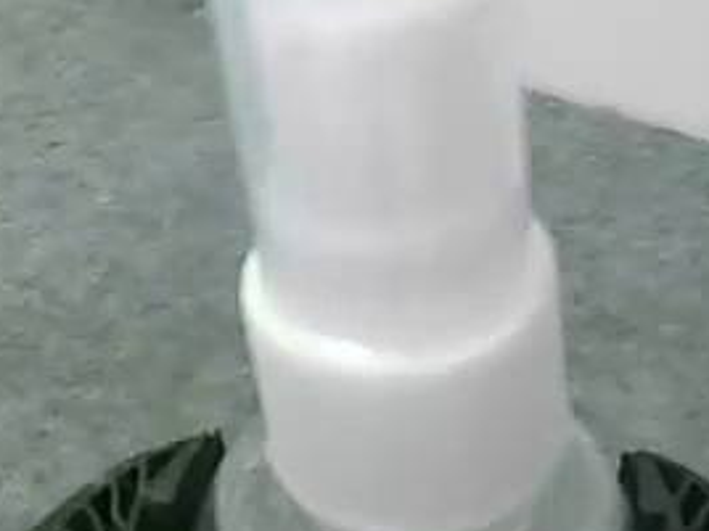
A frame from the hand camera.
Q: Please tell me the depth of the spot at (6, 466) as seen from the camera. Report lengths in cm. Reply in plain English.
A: In this image, the depth of the spot at (6, 466) is roughly 30.3 centimeters.
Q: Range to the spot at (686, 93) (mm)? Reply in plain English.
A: The spot at (686, 93) is at a depth of 373 millimeters.
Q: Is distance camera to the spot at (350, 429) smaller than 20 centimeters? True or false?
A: true
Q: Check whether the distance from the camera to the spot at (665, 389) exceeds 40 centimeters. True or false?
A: false
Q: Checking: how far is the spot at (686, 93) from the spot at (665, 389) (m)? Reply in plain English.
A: Straight-line distance, the spot at (686, 93) to the spot at (665, 389): 0.115 meters.
